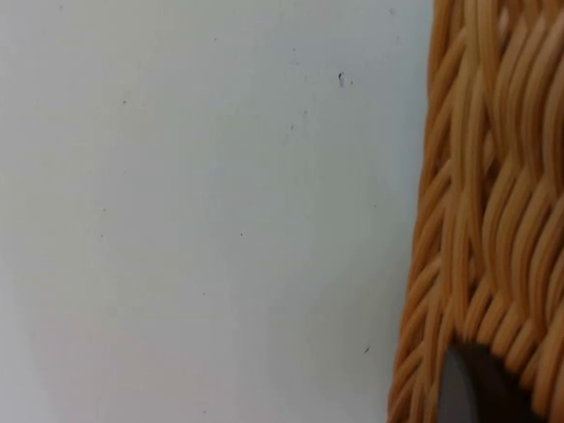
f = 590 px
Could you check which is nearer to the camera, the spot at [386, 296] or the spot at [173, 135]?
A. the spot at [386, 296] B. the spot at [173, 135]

B

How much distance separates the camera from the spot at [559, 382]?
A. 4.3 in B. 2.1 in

A

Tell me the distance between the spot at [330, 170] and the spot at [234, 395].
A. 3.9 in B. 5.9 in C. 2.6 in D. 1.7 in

A

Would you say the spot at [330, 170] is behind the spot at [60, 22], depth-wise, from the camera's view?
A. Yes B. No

A

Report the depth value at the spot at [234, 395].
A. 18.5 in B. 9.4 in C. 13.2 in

B

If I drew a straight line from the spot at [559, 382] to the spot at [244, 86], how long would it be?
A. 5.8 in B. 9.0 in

A

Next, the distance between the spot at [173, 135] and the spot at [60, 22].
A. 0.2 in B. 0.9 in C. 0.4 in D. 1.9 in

D

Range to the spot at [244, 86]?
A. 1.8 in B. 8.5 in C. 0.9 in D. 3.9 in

B

